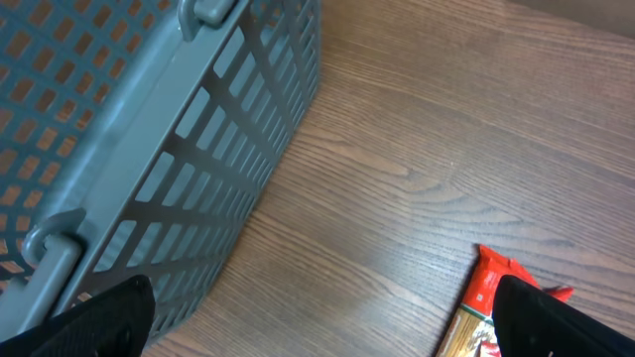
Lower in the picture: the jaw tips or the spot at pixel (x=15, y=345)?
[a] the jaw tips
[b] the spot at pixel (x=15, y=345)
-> b
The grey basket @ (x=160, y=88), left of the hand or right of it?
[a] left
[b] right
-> a
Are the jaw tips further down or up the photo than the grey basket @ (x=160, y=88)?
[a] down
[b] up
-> a
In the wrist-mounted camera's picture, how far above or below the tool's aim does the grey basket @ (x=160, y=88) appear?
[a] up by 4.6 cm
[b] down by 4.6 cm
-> a
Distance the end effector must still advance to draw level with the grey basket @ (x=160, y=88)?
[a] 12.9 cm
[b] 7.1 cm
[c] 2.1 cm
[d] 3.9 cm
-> b
